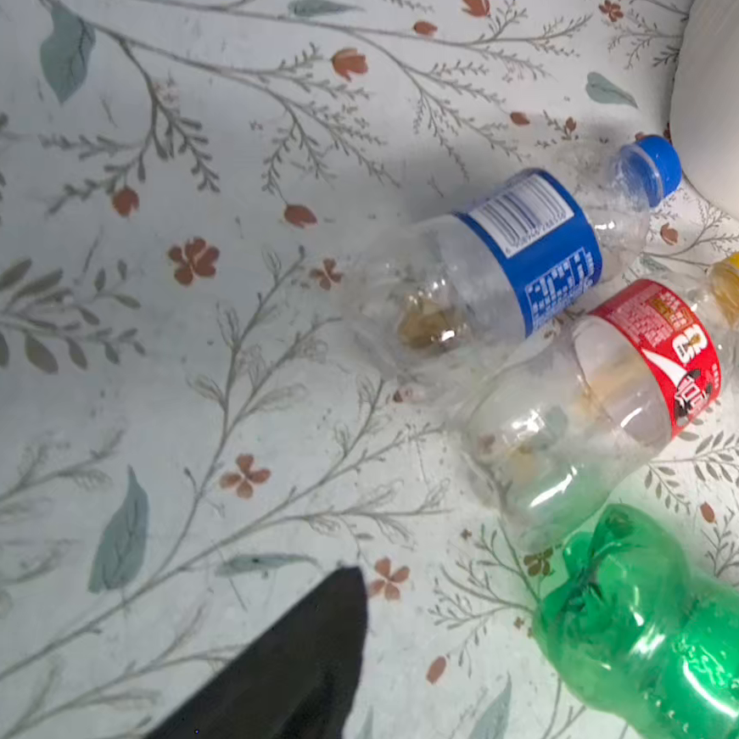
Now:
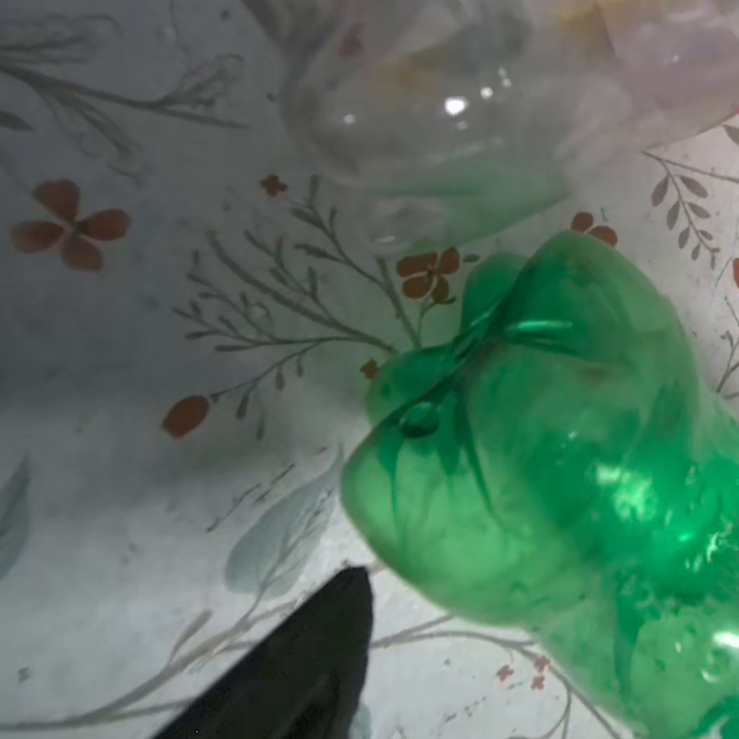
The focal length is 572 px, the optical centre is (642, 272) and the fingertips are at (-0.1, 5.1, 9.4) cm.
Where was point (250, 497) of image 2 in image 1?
[468, 714]
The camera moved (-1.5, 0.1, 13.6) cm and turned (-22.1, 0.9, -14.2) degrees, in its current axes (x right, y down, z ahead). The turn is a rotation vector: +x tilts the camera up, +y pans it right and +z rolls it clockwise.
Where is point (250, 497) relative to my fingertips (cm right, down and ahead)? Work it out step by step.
Match in image 1: (468, 714)
Lens distortion: small
Without the rotation = (468, 714) rotated by (22.1, -0.9, 14.2) degrees = (426, 390)
Parallax in x = 426 - 250 = 176 px
Pixels from centre = 426 - 642 = -216 px
Depth = (focal length * move right - pixels from centre * move ahead) / parallax = (572 * (-1.5) - (-216) * 13.6) / 176 = (-858 - (-2937.6)) / 176 = 2079.6 / 176 = 11.8 cm
Right of the camera: about -8.1 cm
Down from the camera: about 4.3 cm
From the fingertips = (right, down, depth) - fingertips = (-8.1, 4.3, 11.8) - (-0.1, 5.1, 9.4) = (-8.0, -0.8, 2.4) cm
Would the fingertips close on that exact spot? no
